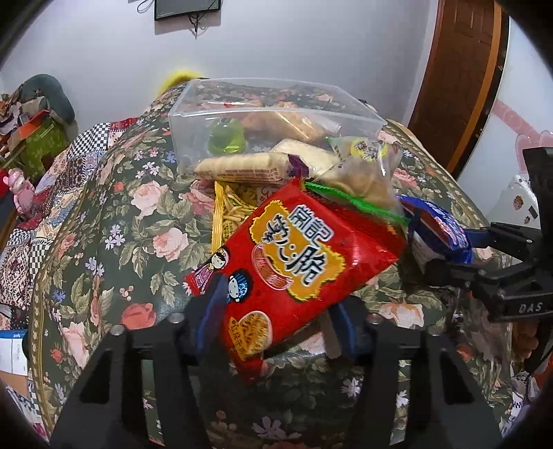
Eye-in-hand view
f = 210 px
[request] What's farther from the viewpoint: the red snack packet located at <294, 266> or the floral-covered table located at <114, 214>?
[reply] the floral-covered table
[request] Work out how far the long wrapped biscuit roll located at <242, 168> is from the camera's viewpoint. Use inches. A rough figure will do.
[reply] about 6 inches
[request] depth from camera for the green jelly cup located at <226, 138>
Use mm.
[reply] about 206 millimetres
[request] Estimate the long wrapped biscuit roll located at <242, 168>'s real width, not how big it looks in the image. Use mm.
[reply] about 22 millimetres
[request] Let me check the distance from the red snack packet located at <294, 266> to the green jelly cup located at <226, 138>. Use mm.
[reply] about 166 millimetres
